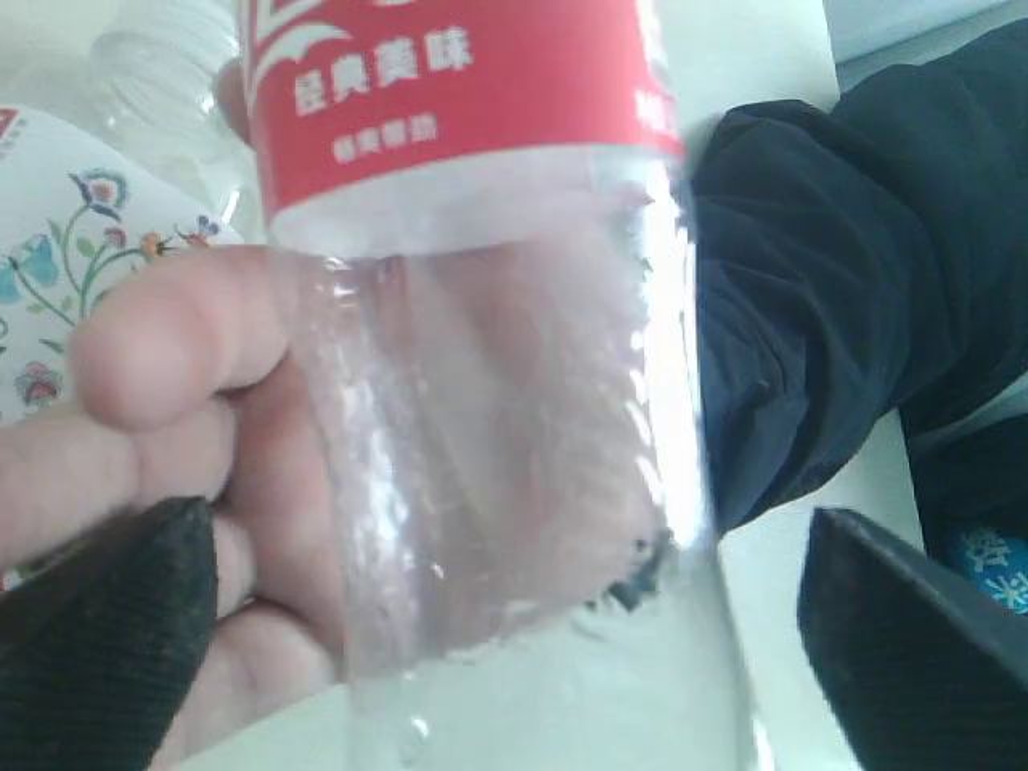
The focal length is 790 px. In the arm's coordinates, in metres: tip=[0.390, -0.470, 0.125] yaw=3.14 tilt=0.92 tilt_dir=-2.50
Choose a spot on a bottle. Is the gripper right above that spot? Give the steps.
Bottle: at (140, 95)
Going straight down, the gripper lands at: (140, 516)
Gap right in the image ≈ -0.007 m
Gap up in the image ≈ 0.119 m
Image right, in the arm's axes = (cos(yaw), sin(yaw)) = (cos(3.14), sin(3.14)) = (-1.000, 0.002)
Image up, in the arm's axes = (-sin(yaw), cos(yaw)) = (-0.002, -1.000)
Move = gap right * image right + gap up * image up = -0.007 * (-1.000, 0.002) + 0.119 * (-0.002, -1.000) = (0.007, -0.119) m
New position = tip + move = (0.390, -0.470) + (0.007, -0.119) = (0.397, -0.589) m
Distance to move = sqrt(0.007^2 + (-0.119)^2) = 0.119 m
Lined up (within 0.02 m)? 0.119 >= 0.02, so no
